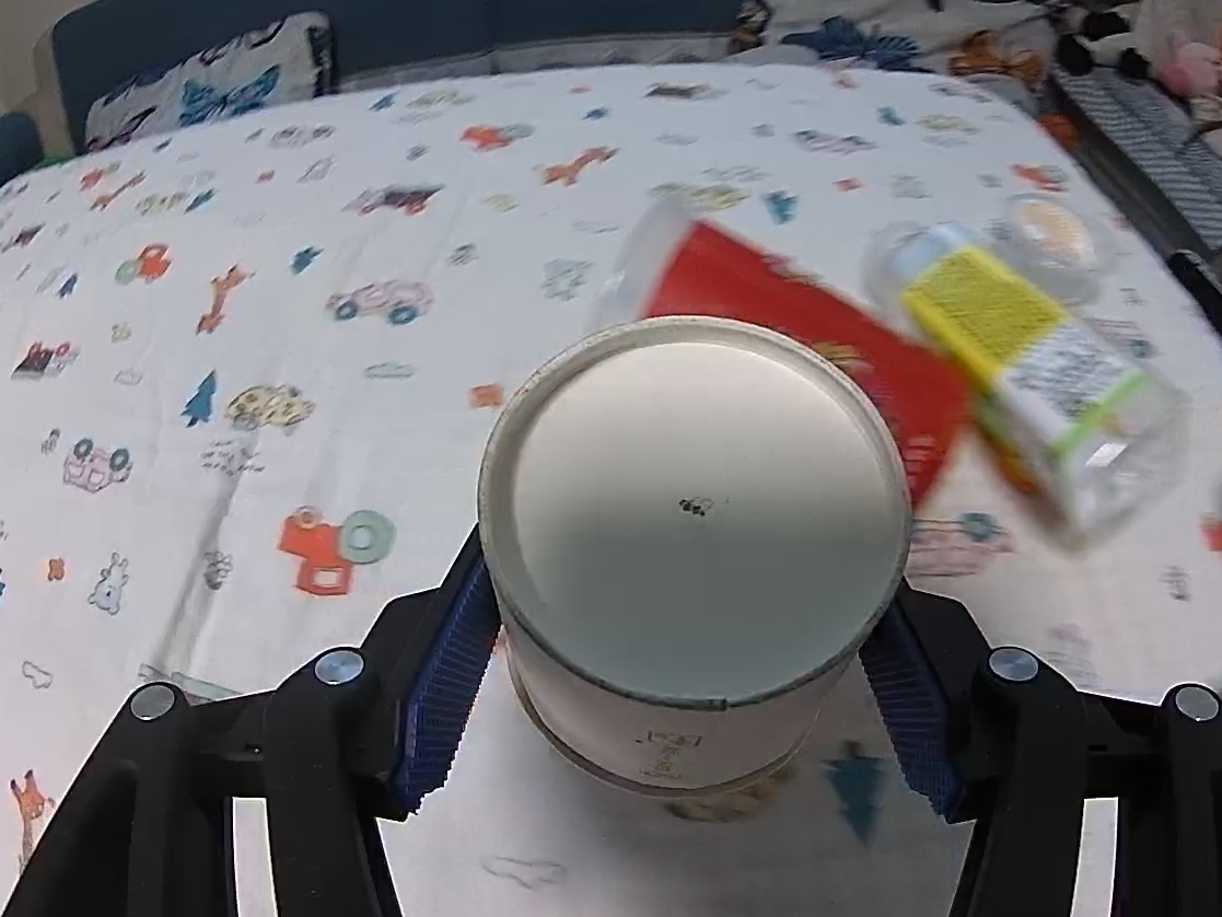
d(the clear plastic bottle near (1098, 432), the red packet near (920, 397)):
56 mm
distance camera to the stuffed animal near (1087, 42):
995 mm
